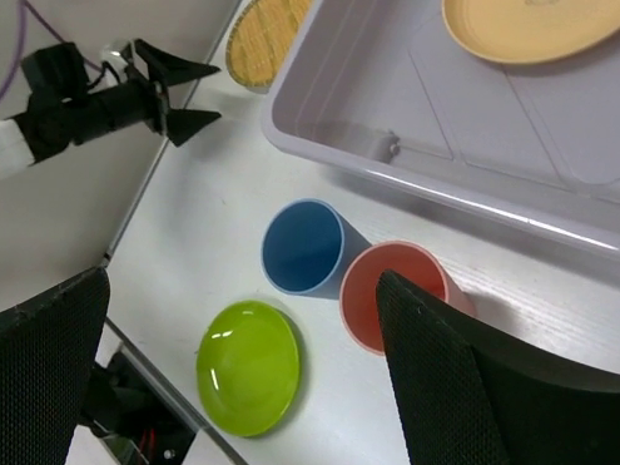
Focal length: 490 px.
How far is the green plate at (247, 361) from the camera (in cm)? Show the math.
Actual size ≈ 15.0 cm
Opposite edges: (248, 301), (248, 435)
Apparent size = 435 - 301 = 134 px
Depth = focal length * actual size / apparent size = 490 * 15.0 / 134 = 54.9 cm
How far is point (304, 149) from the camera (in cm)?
48.5
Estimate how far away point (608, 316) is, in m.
0.389
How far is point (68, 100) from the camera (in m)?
0.584
